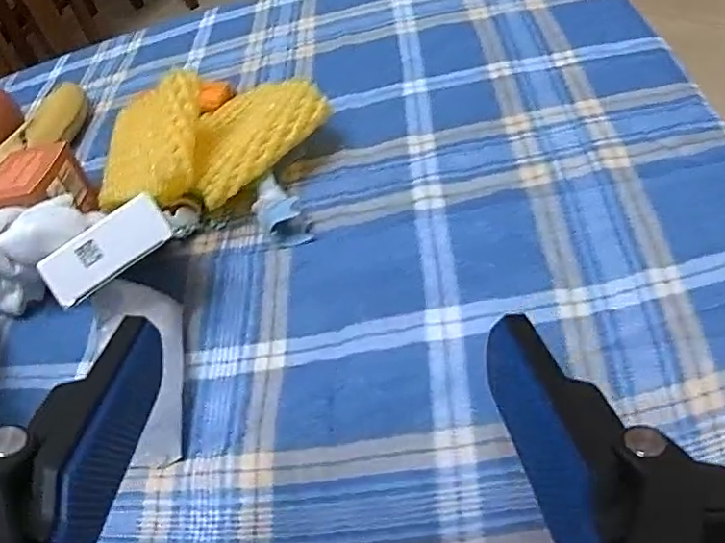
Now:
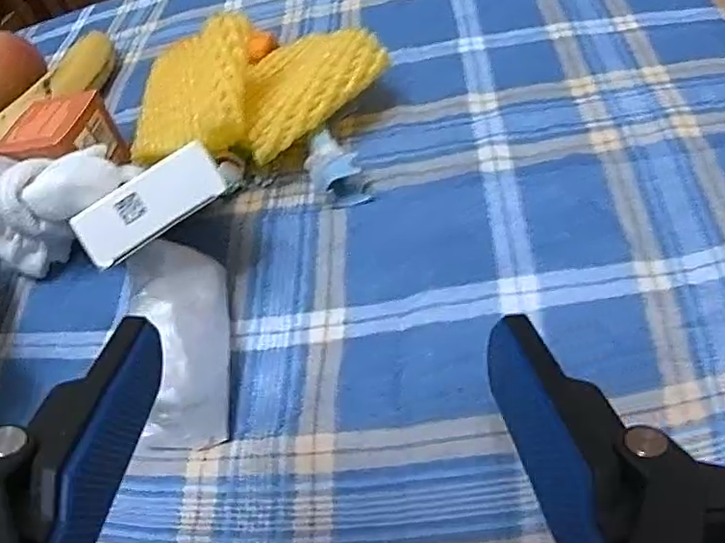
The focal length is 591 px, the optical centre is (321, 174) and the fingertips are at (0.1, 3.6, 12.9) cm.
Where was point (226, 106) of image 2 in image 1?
[177, 157]
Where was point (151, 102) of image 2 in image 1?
[115, 152]
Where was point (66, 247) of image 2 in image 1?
[40, 287]
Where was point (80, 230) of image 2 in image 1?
[45, 273]
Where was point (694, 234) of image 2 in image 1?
[617, 262]
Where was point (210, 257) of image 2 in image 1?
[166, 295]
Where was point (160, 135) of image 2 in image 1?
[122, 183]
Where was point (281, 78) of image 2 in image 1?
[231, 128]
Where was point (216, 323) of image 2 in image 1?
[172, 355]
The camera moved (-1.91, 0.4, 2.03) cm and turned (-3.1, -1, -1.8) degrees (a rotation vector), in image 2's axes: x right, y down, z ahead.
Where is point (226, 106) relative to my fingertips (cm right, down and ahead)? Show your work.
Same point in image 1: (177, 157)
Lens distortion: small
Without the rotation = (177, 157) rotated by (3.1, 1, 1.8) degrees = (189, 121)
Parallax in x = 189 − 226 = -37 px
Pixels from centre = 189 − 321 = -132 px
Depth = (focal length × move right − pixels from centre × move ahead) / parallax = (591 × (-1.91) − (-132) × 2.03) / (-37) = (-1128.81 − (-267.96)) / (-37) = -860.85 / (-37) = 23.3 cm
Right of the camera = (x − centre x) × depth / focal length = (226 − 321) × 23.3 / 591 = -3.7 cm
Down from the camera = (y − centre y) × depth / focal length = (106 − 174) × 23.3 / 591 = -2.7 cm
From the fingertips = (right, down, depth) − fingertips = (-3.7, -2.7, 23.3) − (0.1, 3.6, 12.9) = (-3.8, -6.3, 10.4) cm
Between the fingers? no
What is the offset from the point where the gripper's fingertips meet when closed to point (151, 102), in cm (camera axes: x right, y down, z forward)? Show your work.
Same point in image 1: (115, 152)
Lens distortion: too large to triangulate
Depth ≈ 27.2 cm
Right of the camera ≈ -8.1 cm
Down from the camera ≈ -3.5 cm
From the fingertips = (right, down, depth) − fingertips = (-8.1, -3.5, 27.2) − (0.1, 3.6, 12.9) = (-8.2, -7.1, 14.3) cm
Between the fingers? no
